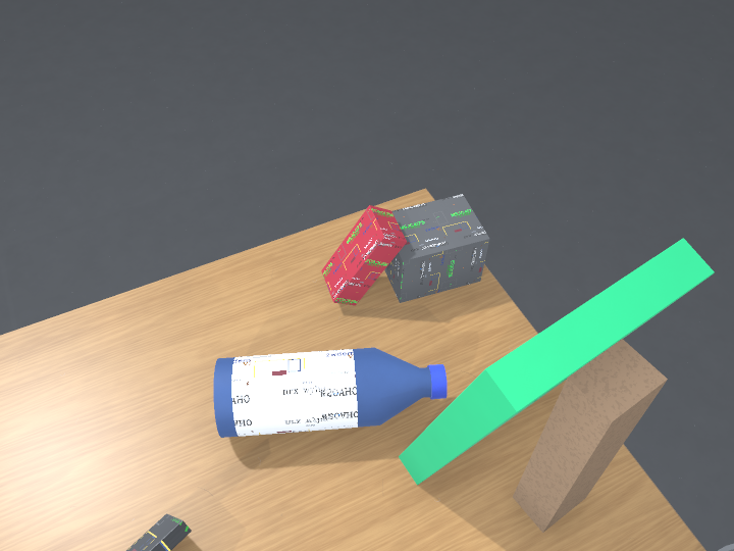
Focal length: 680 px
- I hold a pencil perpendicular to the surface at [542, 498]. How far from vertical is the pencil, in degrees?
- 90°
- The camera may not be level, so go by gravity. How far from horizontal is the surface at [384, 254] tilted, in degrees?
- 90°
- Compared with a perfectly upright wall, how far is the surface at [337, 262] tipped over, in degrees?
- 33°
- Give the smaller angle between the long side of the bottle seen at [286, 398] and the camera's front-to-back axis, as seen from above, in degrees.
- 85°
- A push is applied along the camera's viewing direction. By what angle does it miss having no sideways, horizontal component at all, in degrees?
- 39°
